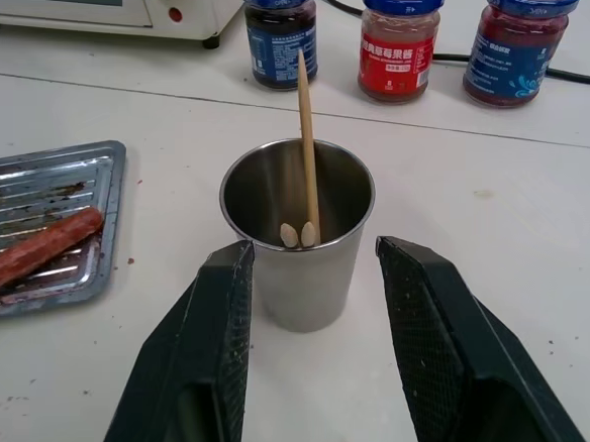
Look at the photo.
Operator: Need the closer of the skewer located at x=305, y=143 and the cup located at x=298, y=233 to the camera. Format: JSON
Robot: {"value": "skewer"}
Operator: At what distance from the camera does the spot at pixel x=425, y=430 appear in millimeters? Format: JSON
Robot: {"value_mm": 73}
Operator: Estimate how far from the lens the spot at pixel x=91, y=219 is. In millimeters, please. Format: JSON
Robot: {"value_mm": 248}
Operator: What distance is the spot at pixel x=304, y=383 from the camera at in millimeters? Format: JSON
Robot: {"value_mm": 202}
Operator: What distance is the spot at pixel x=128, y=229 from the camera at in millimeters? Format: JSON
Robot: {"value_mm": 266}
Operator: Tell me: the spot at pixel x=323, y=290 or the spot at pixel x=481, y=94, which is nearer the camera? Format: JSON
Robot: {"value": "spot at pixel x=323, y=290"}
Operator: Camera-to-spot at pixel x=153, y=88 range in millimeters? Format: JSON
Robot: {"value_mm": 377}
